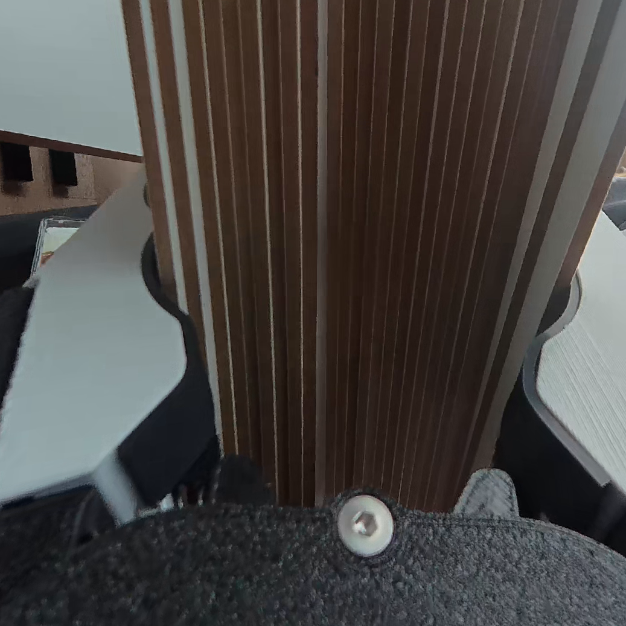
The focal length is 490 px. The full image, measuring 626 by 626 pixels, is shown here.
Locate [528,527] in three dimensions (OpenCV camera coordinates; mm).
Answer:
(23, 22, 56)

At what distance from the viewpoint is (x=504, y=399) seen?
0.354 ft

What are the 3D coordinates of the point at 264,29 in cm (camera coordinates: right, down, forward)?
(-0.7, -4.3, 6.8)

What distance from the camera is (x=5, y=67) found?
0.410m

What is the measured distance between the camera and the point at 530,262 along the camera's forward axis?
0.286 feet

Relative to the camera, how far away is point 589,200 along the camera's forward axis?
75mm

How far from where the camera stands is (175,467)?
0.269 ft

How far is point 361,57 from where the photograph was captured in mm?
71

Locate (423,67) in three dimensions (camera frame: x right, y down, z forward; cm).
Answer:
(1.8, -4.0, 7.1)

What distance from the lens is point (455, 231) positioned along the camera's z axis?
8.9cm

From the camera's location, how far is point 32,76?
1.439ft

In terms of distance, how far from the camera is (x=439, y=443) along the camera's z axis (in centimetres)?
12.4
